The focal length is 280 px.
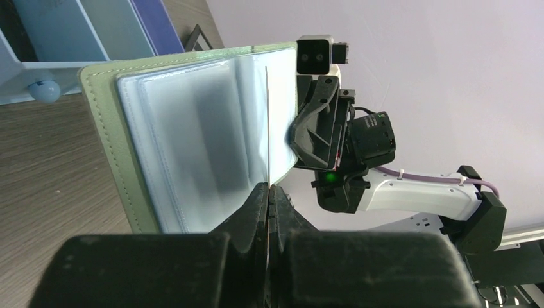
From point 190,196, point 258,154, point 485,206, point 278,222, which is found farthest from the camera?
point 485,206

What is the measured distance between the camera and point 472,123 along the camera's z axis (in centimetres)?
72.6

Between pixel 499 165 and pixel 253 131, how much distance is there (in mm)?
853

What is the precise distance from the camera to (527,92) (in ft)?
2.249

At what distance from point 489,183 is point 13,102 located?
1.986 ft

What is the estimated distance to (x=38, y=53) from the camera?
241 mm

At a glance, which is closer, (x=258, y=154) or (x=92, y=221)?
(x=258, y=154)

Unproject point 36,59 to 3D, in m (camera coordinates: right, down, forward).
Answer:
(-0.206, -0.083, 0.240)

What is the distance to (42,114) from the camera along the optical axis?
24.2 centimetres

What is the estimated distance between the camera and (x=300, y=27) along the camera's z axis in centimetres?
72.1

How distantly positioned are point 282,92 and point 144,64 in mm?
107

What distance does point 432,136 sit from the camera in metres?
0.751

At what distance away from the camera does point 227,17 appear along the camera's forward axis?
0.742 meters

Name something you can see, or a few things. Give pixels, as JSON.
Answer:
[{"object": "green cover", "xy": [105, 141]}]

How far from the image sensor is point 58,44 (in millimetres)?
236

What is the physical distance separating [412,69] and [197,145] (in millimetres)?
731

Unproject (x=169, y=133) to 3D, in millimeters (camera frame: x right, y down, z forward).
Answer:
(-45, -9, 120)

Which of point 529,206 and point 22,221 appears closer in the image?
point 22,221
